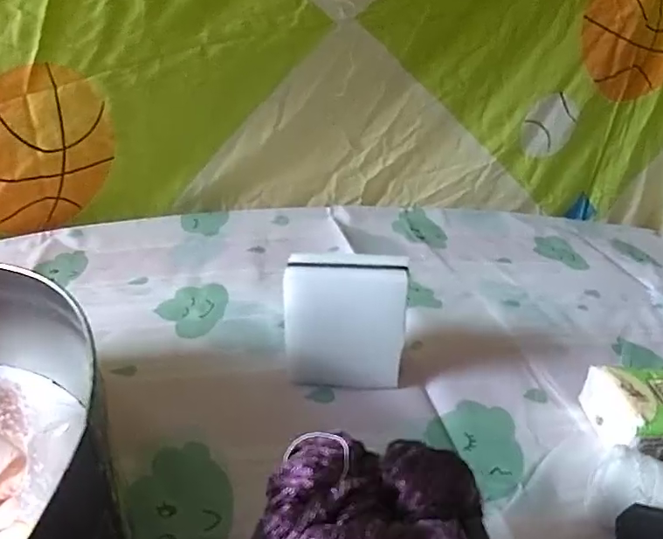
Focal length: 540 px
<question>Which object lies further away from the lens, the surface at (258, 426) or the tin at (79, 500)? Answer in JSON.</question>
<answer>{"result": "surface at (258, 426)"}</answer>
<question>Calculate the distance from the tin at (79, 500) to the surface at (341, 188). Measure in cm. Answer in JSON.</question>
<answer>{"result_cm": 39.5}</answer>
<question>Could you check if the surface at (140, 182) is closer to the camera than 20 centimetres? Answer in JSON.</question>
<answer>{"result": false}</answer>
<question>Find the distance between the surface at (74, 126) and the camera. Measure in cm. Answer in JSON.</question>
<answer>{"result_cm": 37.0}</answer>
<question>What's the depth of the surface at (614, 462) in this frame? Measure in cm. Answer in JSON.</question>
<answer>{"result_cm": 16.5}</answer>
